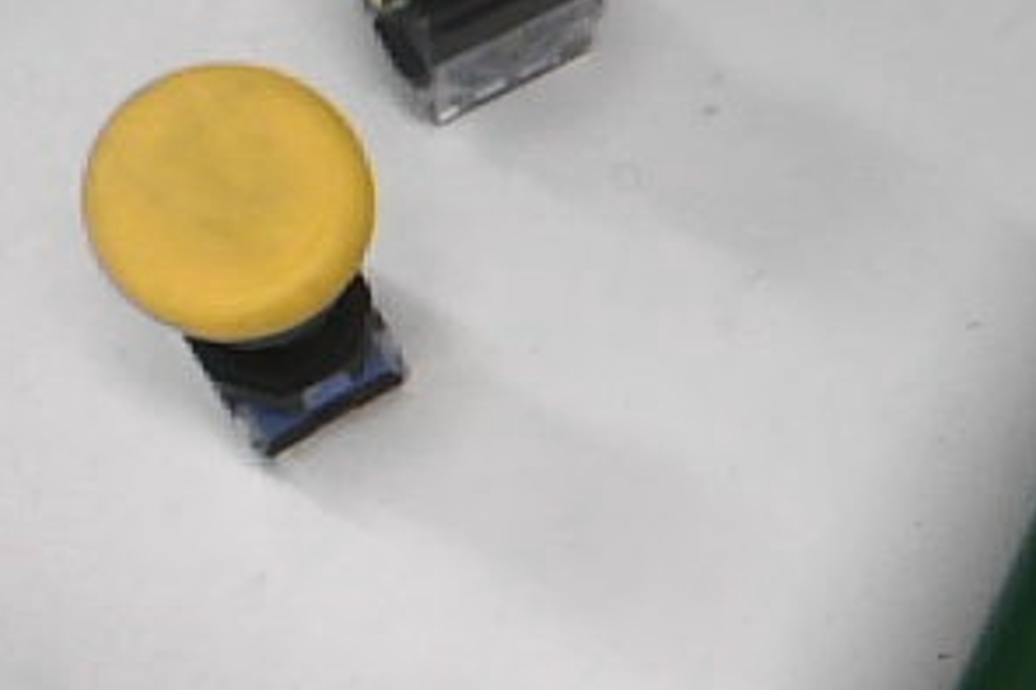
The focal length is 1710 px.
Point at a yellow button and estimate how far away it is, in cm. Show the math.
Pixel: (225, 194)
Endpoints: (85, 203), (372, 203)
Apparent size = 372 - 85 = 287 px
True size ≈ 3.8 cm
Distance from the camera = focal length · true size / apparent size = 1710 · 3.8 / 287 = 22.6 cm
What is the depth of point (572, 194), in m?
0.314
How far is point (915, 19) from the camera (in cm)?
32.6
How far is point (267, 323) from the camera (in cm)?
23.0
